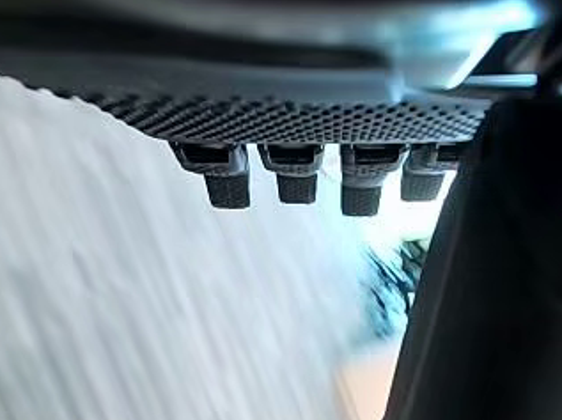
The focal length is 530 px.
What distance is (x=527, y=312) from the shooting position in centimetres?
4.1

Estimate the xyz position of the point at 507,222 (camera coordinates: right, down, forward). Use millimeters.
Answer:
(19, 1, 44)

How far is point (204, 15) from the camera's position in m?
0.051

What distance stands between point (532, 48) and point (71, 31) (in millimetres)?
43

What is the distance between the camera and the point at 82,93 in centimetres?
6.8

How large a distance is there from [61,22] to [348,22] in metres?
0.026

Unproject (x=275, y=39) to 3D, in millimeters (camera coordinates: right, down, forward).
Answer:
(0, -15, 53)

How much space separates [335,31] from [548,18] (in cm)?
1.9

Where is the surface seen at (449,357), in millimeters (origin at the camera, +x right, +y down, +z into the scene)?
(15, 13, 46)

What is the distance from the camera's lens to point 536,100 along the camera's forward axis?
0.169ft

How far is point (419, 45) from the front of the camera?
0.052 m

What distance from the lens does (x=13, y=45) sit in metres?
0.057

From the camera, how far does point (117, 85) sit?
0.214 feet

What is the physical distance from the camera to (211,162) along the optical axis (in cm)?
14.2

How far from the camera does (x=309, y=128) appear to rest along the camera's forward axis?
0.084m

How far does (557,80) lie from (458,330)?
2.6 centimetres
